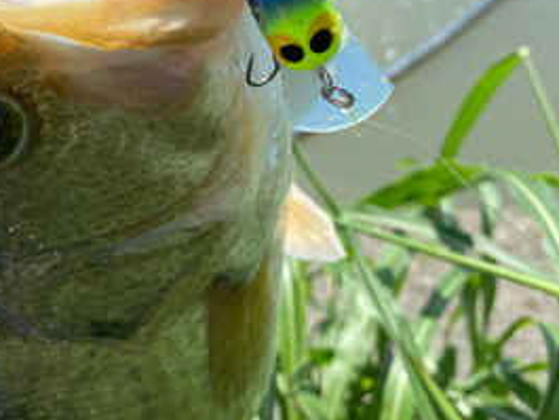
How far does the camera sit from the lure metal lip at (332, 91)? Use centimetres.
28.0
